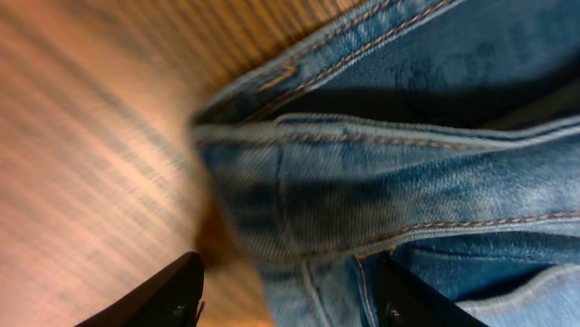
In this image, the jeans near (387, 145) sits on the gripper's right.
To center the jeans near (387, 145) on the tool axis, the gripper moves 2.8 centimetres to the right and 4.1 centimetres up.
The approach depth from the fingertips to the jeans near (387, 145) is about 0.6 centimetres.
